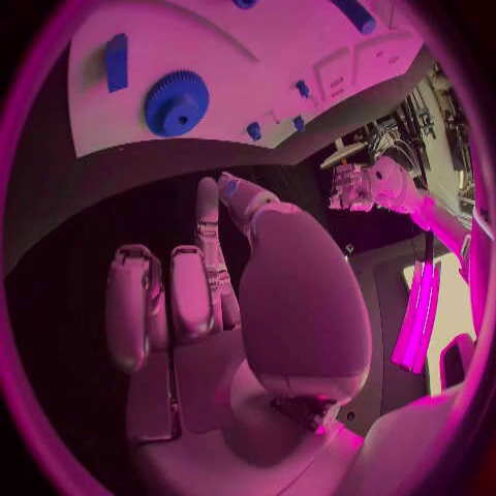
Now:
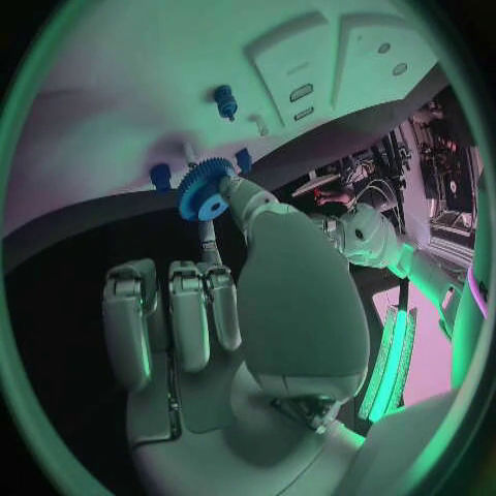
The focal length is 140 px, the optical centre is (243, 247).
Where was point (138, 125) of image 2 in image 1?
[261, 93]
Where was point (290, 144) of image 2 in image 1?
[326, 113]
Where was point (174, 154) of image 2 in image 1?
[265, 115]
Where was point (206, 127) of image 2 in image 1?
[286, 101]
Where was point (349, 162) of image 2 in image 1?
[375, 129]
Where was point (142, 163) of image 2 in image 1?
[248, 118]
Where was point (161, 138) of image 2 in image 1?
[265, 104]
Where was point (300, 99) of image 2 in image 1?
[336, 85]
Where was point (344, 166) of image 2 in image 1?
[370, 133]
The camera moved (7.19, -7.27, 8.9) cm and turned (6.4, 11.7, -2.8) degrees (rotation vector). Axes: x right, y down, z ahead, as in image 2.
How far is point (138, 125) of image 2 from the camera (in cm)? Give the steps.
In image 1: (261, 93)
Lens distortion: too large to triangulate
Depth by eye ≈ 6.6 cm
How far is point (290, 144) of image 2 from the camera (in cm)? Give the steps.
In image 1: (326, 113)
Lens distortion: too large to triangulate
Depth by eye ≈ 21.4 cm
